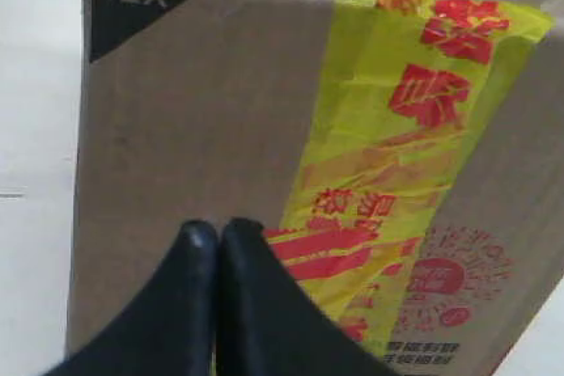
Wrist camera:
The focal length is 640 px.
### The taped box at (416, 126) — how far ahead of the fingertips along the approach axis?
Estimated 52 mm.

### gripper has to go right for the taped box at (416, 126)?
Yes

